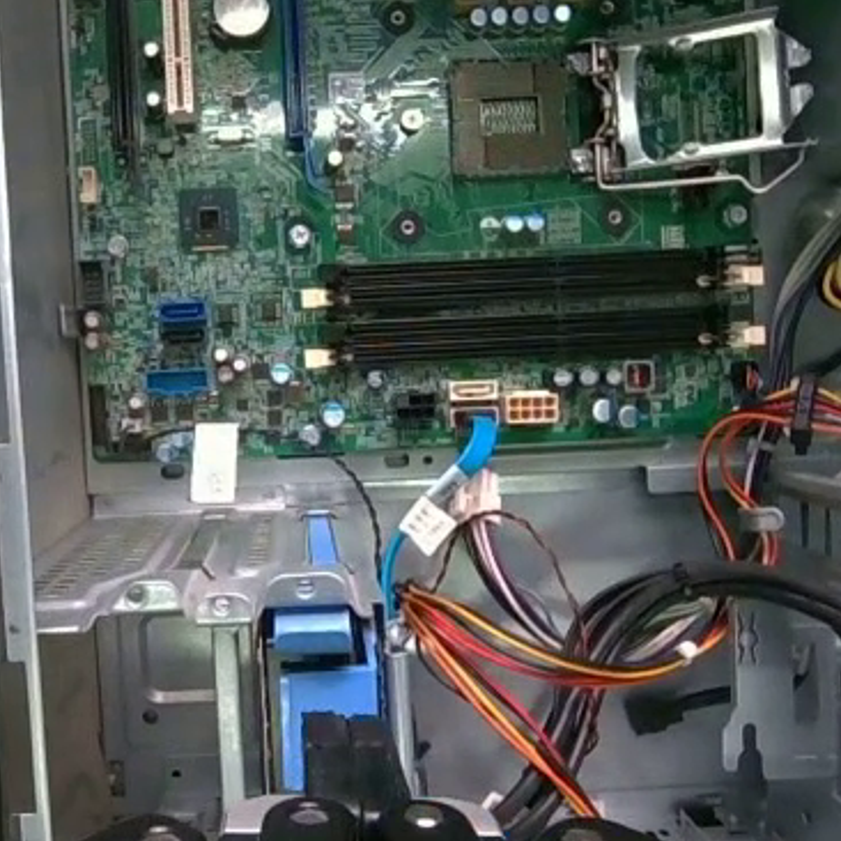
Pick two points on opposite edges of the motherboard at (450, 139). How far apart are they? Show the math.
Physical span ≈ 24.2 cm
Opposite edges: (73, 152), (748, 129)
Span in the image = √((748 - 73)² + (152 - 129)²) = 675 px
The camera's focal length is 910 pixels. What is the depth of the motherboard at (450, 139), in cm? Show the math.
Depth = focal length × physical span / span in the image = 910 × 24.2 / 675 = 32.6 cm
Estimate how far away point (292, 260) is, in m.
0.330
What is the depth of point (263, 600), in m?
0.195
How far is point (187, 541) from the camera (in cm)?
27.6
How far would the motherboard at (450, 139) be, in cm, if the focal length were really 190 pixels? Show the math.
Depth = focal length × physical span / span in the image = 190 × 24.2 / 675 = 6.8 cm
